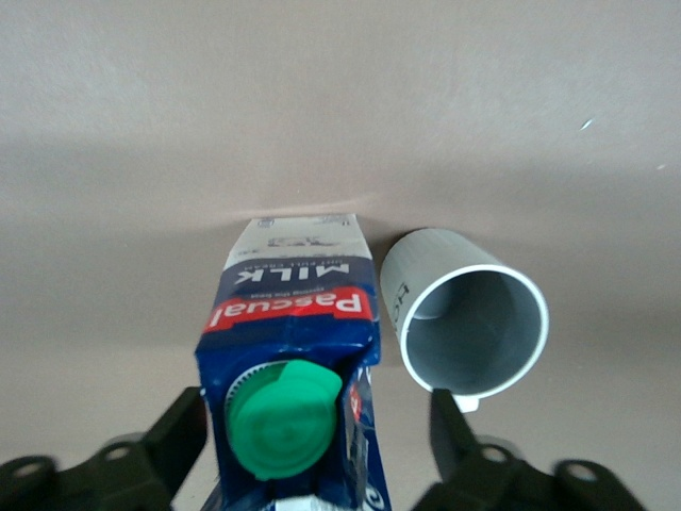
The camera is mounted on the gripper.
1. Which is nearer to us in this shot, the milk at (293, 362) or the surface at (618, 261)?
The milk at (293, 362).
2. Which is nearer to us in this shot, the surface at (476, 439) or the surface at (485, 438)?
The surface at (476, 439).
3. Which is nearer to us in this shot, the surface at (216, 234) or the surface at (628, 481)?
The surface at (216, 234).
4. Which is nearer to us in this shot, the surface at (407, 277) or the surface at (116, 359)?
The surface at (407, 277).
